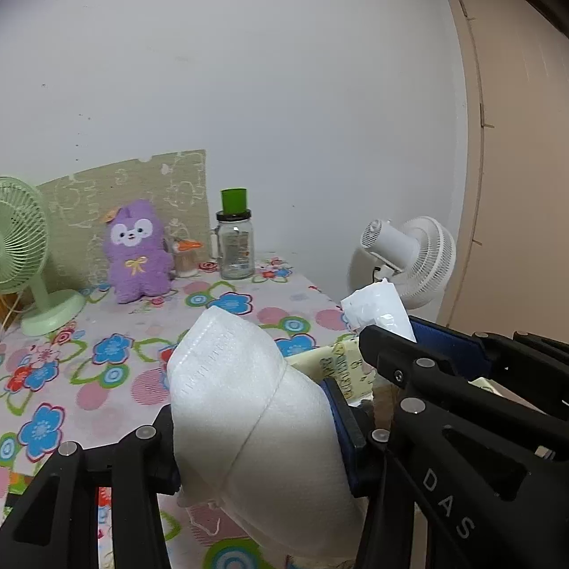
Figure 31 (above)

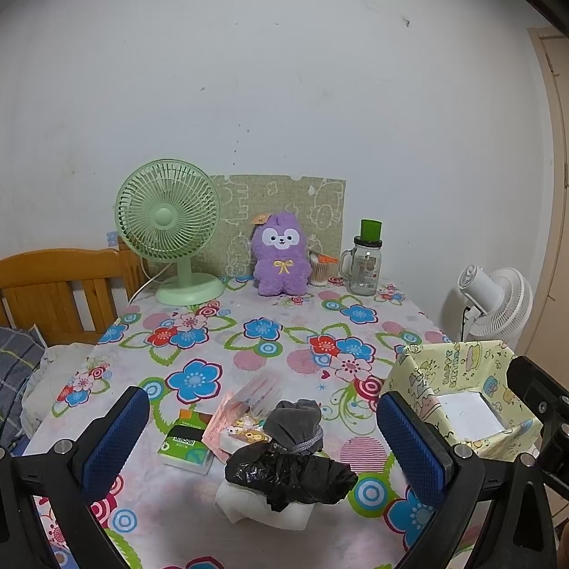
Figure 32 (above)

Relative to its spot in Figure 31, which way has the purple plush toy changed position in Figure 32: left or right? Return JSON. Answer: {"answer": "right"}
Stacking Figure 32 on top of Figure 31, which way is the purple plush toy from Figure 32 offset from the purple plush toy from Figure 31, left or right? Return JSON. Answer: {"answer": "right"}
